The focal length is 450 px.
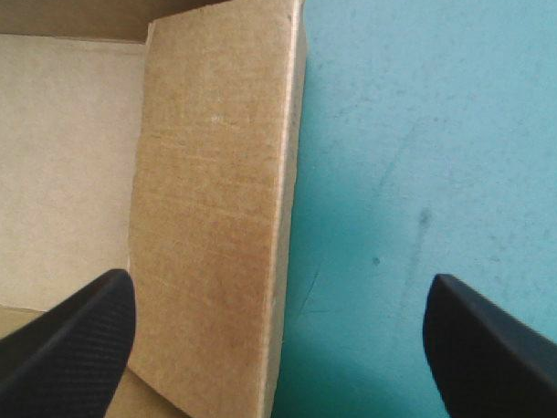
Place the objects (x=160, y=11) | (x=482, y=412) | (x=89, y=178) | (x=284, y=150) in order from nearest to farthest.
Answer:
(x=482, y=412) → (x=284, y=150) → (x=160, y=11) → (x=89, y=178)

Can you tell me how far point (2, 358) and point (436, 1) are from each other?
0.897 ft

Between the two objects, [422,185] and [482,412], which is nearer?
[482,412]

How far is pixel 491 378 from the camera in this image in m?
0.091

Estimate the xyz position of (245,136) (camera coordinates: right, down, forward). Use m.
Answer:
(-0.013, -0.029, 0.176)

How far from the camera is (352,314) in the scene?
0.905 feet

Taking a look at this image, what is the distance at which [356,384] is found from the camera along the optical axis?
278mm

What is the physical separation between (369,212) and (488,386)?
18.3 centimetres

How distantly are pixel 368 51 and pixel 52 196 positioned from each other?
21.7cm

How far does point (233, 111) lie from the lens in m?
0.181

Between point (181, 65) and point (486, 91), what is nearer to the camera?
point (181, 65)

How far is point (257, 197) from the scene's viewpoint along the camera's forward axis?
0.562ft

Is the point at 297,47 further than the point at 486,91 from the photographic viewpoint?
No

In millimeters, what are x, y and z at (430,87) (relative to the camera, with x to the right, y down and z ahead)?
(90, -72, 264)

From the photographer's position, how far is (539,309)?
0.869 ft

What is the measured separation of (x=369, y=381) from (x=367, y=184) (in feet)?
0.384

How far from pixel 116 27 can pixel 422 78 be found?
18.2 cm

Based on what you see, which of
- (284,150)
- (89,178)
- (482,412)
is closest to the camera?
(482,412)

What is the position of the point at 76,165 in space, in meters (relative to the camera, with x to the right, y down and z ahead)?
(-0.128, -0.028, 0.286)

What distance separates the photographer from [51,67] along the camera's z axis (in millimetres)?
284

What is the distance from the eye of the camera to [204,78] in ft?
0.629

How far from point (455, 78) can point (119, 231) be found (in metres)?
0.224

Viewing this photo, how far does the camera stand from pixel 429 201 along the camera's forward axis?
0.268m
